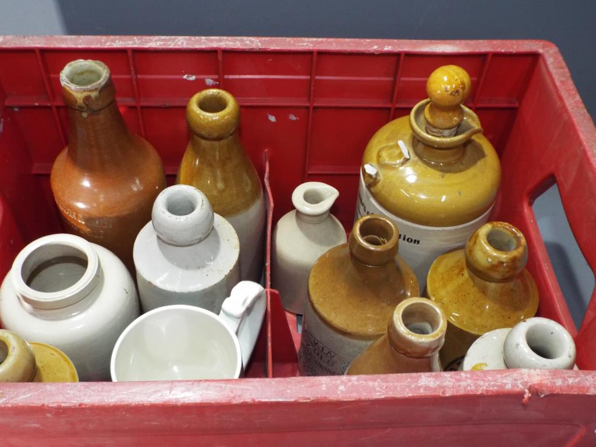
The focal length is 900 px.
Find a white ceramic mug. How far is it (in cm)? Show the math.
Pixel: (191, 340)
Edges: (110, 365), (263, 316)
Size in the image = √((263 - 110)² + (365 - 316)²) = 161 px
Physical size ≈ 12.8 cm
Depth = focal length · physical size / size in the image = 900 · 12.8 / 161 = 71.6 cm
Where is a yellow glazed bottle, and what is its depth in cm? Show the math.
Pixel: (430, 172)
Edges: (420, 287), (450, 65)
Size in the image = √((450 - 420)² + (287 - 65)²) = 224 px
Physical size ≈ 19.0 cm
Depth = focal length · physical size / size in the image = 900 · 19.0 / 224 = 76.3 cm
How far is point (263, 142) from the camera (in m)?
0.862
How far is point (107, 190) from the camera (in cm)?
75.9
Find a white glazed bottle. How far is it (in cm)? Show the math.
Pixel: (303, 241)
Edges: (284, 307), (322, 183)
Size in the image = √((322 - 284)² + (307 - 183)²) = 130 px
Physical size ≈ 12.0 cm
Depth = focal length · physical size / size in the image = 900 · 12.0 / 130 = 83.1 cm
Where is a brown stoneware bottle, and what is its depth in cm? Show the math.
Pixel: (102, 165)
Edges: (82, 60), (131, 270)
Size in the image = √((131 - 82)² + (270 - 60)²) = 216 px
Physical size ≈ 18.1 cm
Depth = focal length · physical size / size in the image = 900 · 18.1 / 216 = 75.4 cm
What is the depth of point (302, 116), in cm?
84.0
